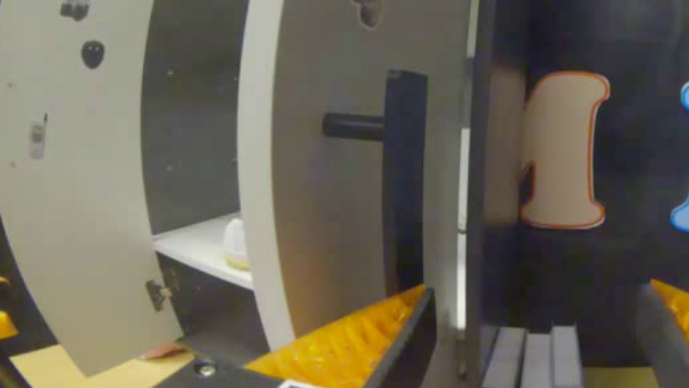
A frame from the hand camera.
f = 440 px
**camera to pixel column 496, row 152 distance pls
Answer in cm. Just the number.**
38.1

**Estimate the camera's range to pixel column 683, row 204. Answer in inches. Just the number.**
21.7

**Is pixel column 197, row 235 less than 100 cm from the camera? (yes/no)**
yes

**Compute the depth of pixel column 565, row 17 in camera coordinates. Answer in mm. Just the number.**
590

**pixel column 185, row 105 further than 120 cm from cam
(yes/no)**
no

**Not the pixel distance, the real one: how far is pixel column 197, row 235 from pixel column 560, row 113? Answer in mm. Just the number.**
674

